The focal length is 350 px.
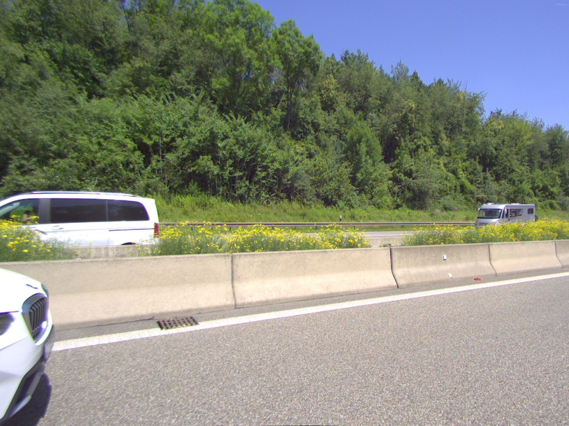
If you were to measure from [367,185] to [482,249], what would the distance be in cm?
3698

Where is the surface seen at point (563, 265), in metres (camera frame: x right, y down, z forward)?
(8.61, 1.55, 10.28)

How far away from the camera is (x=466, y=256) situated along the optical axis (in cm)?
852

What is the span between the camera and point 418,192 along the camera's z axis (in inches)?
1755

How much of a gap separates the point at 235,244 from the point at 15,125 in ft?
87.0

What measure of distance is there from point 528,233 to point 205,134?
27.6 metres

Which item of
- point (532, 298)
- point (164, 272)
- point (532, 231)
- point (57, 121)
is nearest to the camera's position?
point (164, 272)

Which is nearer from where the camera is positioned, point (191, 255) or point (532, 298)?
point (191, 255)

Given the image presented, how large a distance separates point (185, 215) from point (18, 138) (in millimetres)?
24273

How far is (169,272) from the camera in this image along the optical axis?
208 inches

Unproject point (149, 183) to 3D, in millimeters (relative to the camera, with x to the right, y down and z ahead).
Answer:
(-11883, -2555, 31701)

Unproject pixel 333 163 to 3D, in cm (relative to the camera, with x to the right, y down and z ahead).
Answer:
(572, -564, 4083)

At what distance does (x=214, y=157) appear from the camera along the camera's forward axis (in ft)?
110

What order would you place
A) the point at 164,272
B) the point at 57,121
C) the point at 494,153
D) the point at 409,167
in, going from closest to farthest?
the point at 164,272 < the point at 57,121 < the point at 409,167 < the point at 494,153

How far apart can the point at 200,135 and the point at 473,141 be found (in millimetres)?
48957

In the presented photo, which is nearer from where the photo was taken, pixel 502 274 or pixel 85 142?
pixel 502 274

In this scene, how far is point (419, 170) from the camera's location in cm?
4490

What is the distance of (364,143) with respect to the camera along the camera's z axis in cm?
4326

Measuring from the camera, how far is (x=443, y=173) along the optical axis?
50883 millimetres

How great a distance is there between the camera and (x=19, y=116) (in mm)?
25589

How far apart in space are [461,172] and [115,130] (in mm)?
48182

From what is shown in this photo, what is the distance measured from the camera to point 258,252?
19.6ft

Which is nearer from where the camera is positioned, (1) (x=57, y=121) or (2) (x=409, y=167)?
(1) (x=57, y=121)
